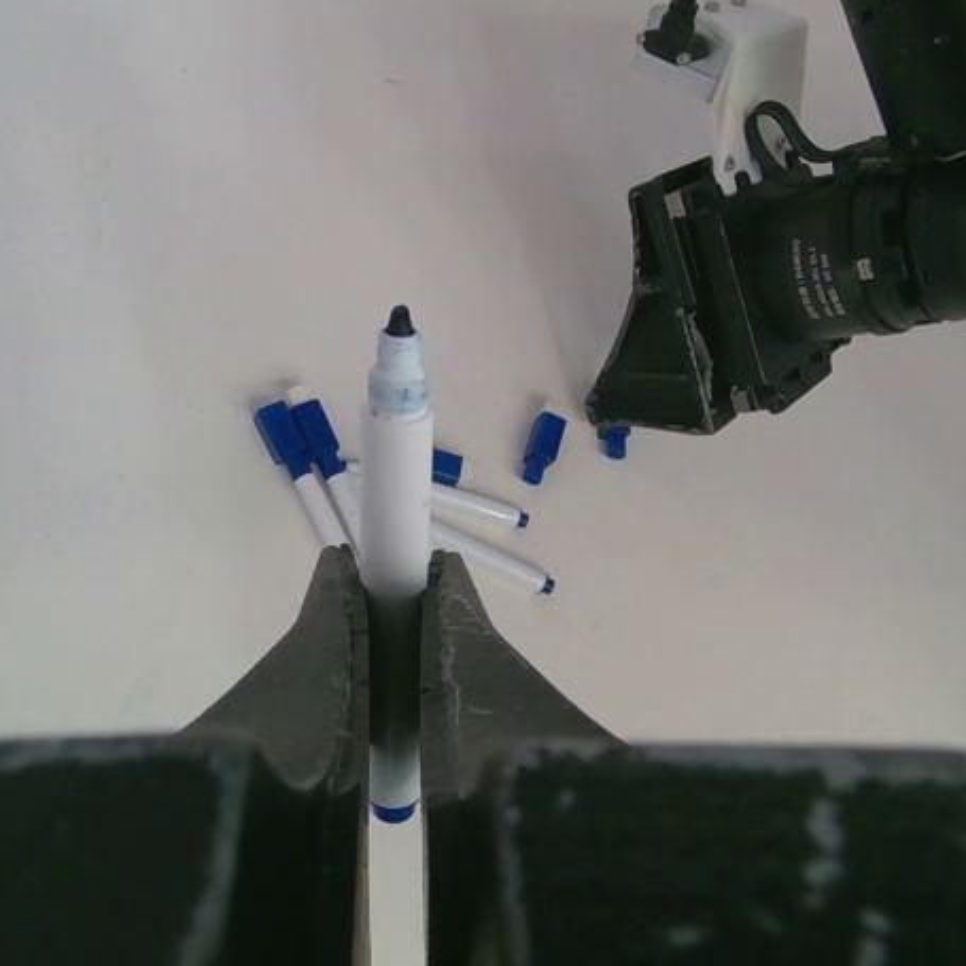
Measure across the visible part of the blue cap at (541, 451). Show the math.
Actual span: about 3.3 cm
Opposite edges: (533, 482), (553, 413)
Apparent span = sqrt((553 - 533)^2 + (482 - 413)^2) = 72 px
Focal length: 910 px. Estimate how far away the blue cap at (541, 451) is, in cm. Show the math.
Depth = focal length * actual span / apparent span = 910 * 3.3 / 72 = 41.7 cm
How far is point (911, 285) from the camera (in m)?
0.293
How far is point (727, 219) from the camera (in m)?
0.327
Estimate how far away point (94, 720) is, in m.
0.324
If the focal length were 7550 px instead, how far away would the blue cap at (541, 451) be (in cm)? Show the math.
Depth = focal length * actual span / apparent span = 7550 * 3.3 / 72 = 346.0 cm
